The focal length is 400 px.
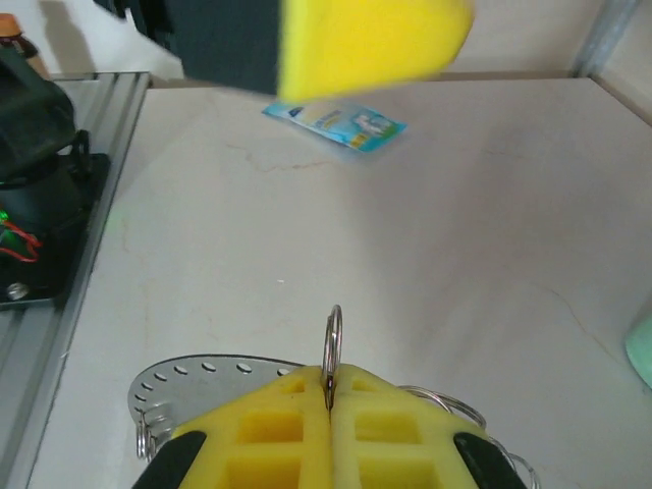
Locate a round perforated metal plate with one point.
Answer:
(209,379)

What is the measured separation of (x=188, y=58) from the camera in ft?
0.326

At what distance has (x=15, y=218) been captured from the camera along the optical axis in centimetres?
32.9

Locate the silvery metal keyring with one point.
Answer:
(332,336)

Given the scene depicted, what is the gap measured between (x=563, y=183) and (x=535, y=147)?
0.240ft

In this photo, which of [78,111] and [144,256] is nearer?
[144,256]

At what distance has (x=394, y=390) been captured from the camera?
0.079m

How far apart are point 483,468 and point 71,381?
31.1cm

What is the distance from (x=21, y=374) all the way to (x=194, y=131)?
32.1 cm

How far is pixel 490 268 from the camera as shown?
0.371m

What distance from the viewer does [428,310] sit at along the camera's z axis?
337 millimetres

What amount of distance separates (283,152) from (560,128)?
0.383 metres

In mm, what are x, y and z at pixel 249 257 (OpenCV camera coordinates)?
(-69, 12, 367)

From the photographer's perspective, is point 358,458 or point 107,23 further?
point 107,23

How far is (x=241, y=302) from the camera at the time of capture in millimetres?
334

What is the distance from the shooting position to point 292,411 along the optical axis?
0.071m

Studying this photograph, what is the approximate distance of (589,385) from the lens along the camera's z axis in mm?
298

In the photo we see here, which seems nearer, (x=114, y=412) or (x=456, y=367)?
(x=114, y=412)

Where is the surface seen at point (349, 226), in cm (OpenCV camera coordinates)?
(2.6, -1.8, 39.9)
